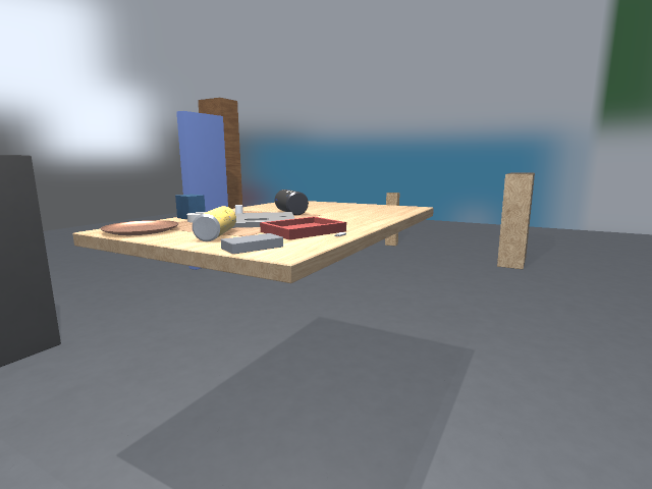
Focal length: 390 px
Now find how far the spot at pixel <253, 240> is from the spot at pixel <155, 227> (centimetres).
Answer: 35
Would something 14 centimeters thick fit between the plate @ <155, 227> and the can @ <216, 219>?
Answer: no
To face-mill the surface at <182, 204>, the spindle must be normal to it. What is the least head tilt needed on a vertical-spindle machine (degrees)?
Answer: 90
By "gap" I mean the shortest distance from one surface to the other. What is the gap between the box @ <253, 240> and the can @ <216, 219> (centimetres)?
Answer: 6
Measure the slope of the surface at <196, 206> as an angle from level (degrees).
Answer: 90
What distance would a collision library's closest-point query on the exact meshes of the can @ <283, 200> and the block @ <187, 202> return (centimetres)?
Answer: 21
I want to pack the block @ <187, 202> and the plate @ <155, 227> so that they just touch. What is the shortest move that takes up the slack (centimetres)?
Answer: 9
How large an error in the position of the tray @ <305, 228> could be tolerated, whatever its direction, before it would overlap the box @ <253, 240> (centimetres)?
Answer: 4
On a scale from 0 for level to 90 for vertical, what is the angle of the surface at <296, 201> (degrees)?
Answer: 90
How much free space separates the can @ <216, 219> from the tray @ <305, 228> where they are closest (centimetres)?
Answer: 6
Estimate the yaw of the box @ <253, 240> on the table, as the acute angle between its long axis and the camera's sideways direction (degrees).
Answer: 36
